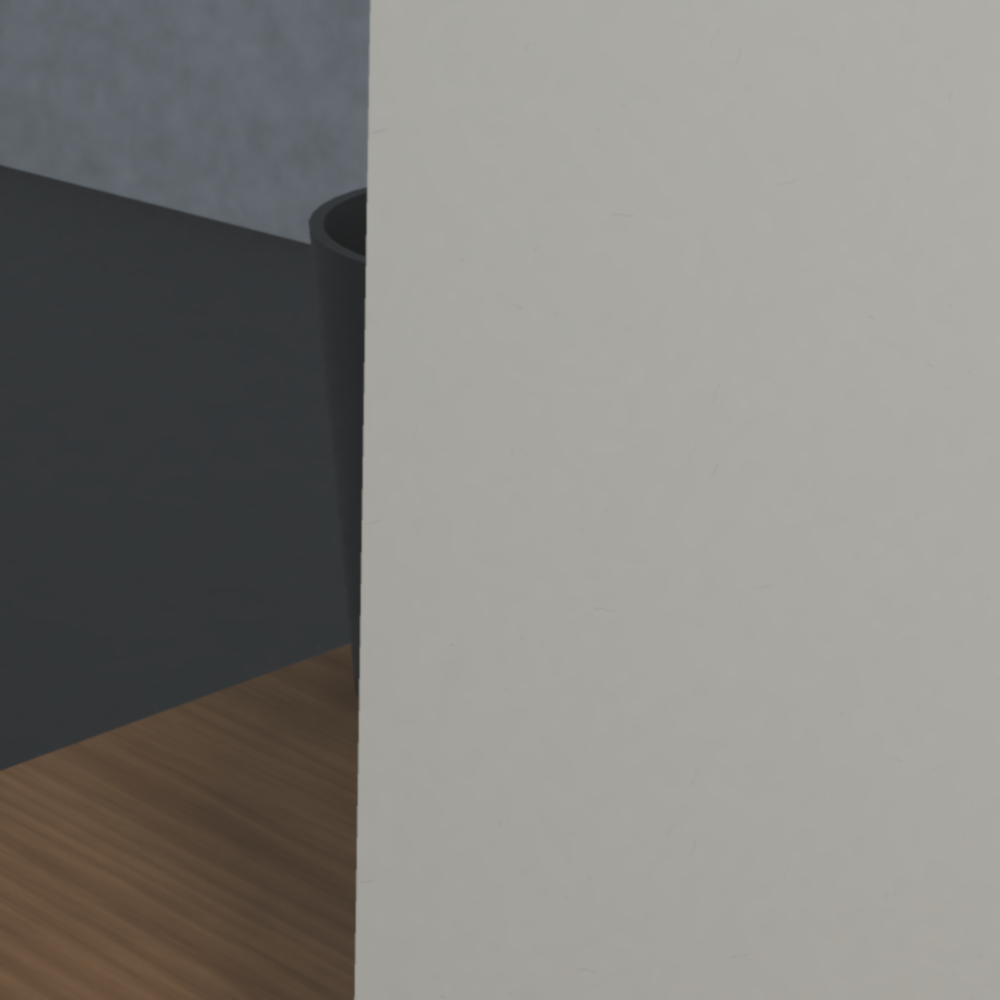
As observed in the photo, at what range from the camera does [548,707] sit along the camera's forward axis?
471 millimetres

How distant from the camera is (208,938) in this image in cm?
63.4

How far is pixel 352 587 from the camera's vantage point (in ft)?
2.365

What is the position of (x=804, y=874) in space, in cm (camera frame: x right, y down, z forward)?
(4.2, 5.2, 46.6)

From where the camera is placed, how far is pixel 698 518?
0.453m

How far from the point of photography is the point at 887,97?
1.393ft

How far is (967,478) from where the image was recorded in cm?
43.8

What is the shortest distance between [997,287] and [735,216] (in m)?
0.035

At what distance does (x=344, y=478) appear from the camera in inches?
27.93

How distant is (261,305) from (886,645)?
3.567m

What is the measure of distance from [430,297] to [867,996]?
0.375 feet

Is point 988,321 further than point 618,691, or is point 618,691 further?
point 618,691

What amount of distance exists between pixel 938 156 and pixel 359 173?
3.744 m

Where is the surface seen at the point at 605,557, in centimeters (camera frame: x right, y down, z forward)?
(1.4, 0.8, 46.0)

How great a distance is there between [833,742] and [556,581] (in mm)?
44

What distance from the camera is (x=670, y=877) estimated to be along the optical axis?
1.554 ft

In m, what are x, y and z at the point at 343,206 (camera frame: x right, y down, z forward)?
(-0.033, -0.062, 0.717)

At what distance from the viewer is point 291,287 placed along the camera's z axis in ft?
13.321
